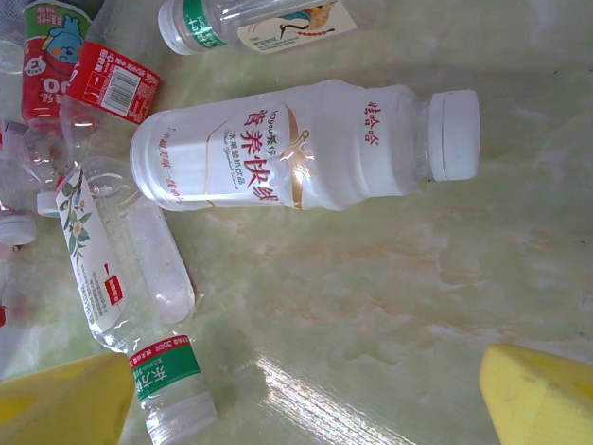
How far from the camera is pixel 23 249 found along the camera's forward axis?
41.4 centimetres

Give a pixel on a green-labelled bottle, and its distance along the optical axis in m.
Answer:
(117, 308), 0.230 m

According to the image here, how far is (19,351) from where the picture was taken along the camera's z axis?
0.391m

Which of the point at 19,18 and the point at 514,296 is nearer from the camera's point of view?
the point at 514,296

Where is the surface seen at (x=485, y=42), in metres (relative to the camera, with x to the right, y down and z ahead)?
(0.104, -0.099, 0.200)

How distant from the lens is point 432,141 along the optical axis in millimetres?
155

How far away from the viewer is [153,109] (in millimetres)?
332

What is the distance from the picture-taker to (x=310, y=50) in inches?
10.14

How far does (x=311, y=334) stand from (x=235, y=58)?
218mm

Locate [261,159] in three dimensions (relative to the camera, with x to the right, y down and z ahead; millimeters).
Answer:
(-18, -32, 185)

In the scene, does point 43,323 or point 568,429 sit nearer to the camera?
point 568,429

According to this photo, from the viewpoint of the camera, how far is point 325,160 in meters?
0.170

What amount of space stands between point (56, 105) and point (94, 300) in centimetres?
19.7

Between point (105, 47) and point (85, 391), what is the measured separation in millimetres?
286

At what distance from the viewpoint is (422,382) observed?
194 mm

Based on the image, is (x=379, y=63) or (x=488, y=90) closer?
(x=488, y=90)

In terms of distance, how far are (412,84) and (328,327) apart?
0.154m

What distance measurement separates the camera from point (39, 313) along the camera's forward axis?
382 mm
